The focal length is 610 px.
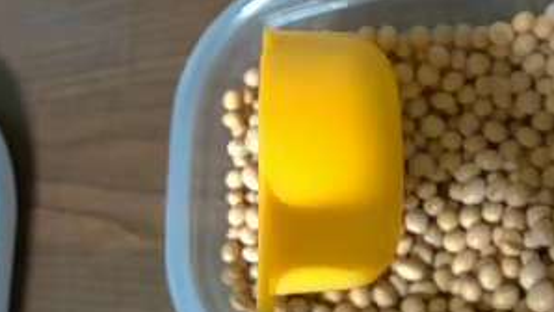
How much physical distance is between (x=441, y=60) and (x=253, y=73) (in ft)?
0.184

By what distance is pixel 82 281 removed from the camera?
0.939 ft

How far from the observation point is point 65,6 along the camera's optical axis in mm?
325

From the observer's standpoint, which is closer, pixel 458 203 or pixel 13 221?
pixel 458 203

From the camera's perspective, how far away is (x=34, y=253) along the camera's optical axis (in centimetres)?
30.5

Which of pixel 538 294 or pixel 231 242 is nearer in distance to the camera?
pixel 538 294

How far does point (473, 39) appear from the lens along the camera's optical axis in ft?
0.563

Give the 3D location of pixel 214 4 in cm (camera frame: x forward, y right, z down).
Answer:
(27.8, -2.9, -6.9)

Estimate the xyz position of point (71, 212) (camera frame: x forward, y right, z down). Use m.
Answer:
(0.297, -0.103, 0.029)

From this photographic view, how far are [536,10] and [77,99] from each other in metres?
0.226

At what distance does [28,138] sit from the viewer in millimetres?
321

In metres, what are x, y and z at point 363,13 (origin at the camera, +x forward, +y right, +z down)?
(0.177, 0.025, -0.041)

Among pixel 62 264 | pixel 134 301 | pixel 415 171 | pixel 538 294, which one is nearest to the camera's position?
pixel 538 294

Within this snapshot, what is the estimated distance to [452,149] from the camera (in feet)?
0.552

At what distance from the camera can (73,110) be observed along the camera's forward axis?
308mm

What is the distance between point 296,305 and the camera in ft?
0.572

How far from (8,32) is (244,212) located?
0.234 metres

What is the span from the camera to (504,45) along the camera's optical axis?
168 mm

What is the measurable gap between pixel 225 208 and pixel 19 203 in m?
0.179

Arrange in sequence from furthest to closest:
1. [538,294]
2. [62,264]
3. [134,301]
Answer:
[62,264]
[134,301]
[538,294]

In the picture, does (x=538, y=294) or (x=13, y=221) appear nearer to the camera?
(x=538, y=294)

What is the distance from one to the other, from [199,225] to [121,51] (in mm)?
151

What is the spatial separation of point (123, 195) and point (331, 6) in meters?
0.152
